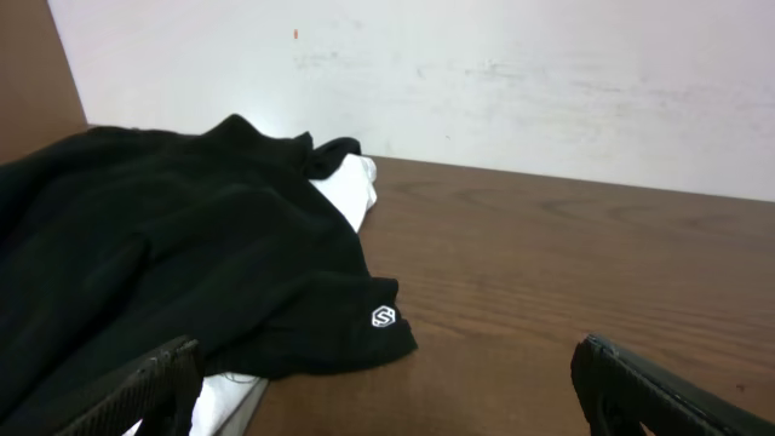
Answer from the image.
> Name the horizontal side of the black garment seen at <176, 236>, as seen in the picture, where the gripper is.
right
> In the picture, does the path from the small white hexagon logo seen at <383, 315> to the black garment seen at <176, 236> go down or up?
up
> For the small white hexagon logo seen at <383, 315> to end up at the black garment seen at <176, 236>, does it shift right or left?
left
